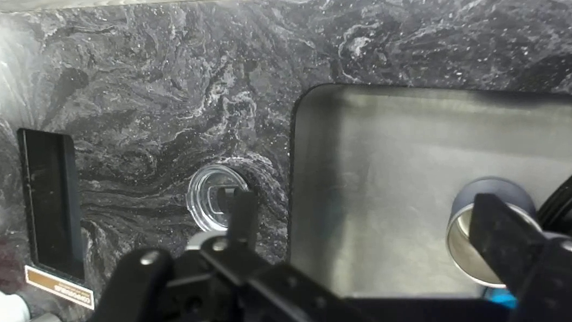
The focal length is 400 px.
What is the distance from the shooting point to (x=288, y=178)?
444 millimetres

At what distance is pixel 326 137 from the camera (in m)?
0.519

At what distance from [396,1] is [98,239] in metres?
0.547

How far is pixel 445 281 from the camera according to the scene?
530 millimetres

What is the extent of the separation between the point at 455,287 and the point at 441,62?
0.332 meters

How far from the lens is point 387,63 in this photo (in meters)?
0.350

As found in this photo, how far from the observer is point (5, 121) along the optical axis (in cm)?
68.2

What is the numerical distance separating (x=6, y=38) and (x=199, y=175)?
41.2cm

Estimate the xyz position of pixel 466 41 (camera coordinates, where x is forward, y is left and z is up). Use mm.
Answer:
(316, -144, 96)

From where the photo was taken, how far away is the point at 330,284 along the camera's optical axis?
588 millimetres

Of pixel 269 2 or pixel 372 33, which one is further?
pixel 269 2

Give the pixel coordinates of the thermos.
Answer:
(467,197)

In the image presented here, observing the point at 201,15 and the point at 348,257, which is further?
the point at 348,257

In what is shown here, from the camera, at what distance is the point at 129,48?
1.666 feet

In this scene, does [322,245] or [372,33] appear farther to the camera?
[322,245]

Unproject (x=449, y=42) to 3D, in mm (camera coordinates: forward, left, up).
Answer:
(322, -133, 97)

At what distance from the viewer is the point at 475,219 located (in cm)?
15.7

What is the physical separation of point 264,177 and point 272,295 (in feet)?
1.215
